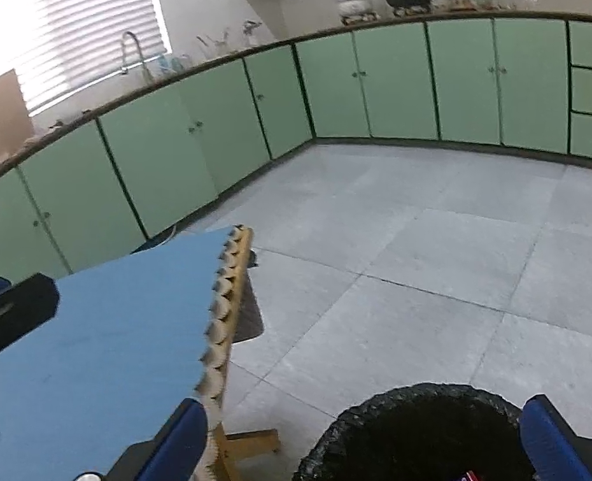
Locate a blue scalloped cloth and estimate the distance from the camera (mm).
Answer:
[109, 338], 460 mm

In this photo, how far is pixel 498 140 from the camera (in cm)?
181.2

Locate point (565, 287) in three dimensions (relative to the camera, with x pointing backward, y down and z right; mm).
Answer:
(-953, 122, 791)

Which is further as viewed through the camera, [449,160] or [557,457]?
[449,160]

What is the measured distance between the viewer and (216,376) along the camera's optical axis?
0.36 m

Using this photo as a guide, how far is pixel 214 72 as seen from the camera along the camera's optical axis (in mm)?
2015

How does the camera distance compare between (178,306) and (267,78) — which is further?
(267,78)

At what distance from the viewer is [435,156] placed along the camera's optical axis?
6.683ft

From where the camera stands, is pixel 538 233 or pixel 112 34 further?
pixel 112 34

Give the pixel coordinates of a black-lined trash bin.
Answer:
[325, 466]

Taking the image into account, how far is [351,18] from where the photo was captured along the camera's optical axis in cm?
223.4

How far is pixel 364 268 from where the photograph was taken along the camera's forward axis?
4.326ft

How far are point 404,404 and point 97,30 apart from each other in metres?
2.53

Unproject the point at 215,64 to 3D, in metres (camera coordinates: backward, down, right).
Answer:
(-2.016, -0.985, -0.480)

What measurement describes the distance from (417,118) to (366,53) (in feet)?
1.61

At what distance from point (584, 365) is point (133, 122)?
6.595 ft

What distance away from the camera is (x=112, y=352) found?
0.43 m

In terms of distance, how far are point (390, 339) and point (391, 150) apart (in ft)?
5.03

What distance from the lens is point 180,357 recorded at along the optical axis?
1.260 ft
